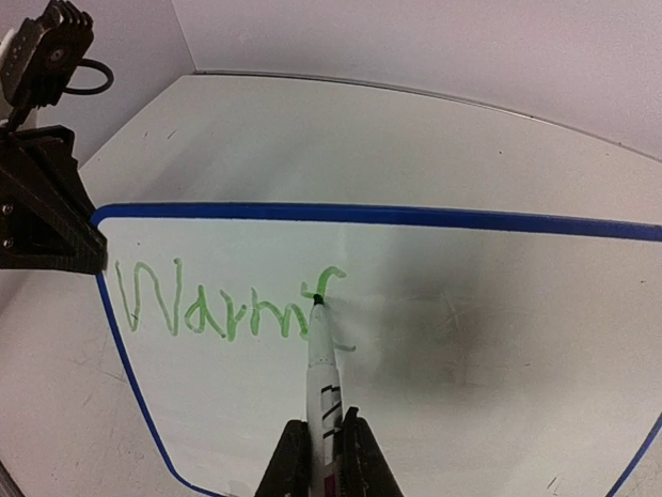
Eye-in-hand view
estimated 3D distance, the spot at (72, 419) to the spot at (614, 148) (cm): 74.6
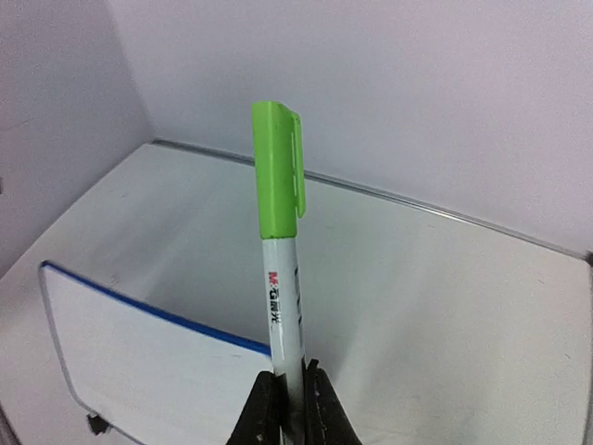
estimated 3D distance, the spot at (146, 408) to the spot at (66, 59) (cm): 78.6
